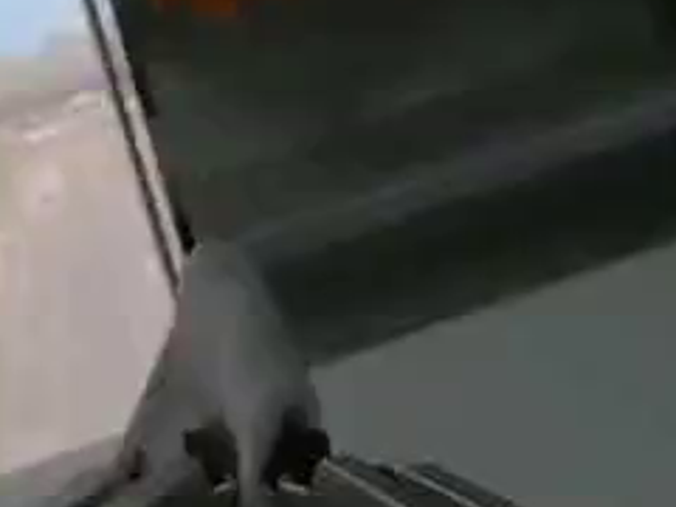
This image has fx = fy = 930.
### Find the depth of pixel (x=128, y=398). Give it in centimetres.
179.4 centimetres.

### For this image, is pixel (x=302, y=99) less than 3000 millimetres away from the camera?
Yes.

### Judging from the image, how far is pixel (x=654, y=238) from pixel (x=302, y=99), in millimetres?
679 millimetres.

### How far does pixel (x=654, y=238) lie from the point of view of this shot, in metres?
1.735 metres.

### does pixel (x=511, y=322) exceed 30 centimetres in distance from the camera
Yes.

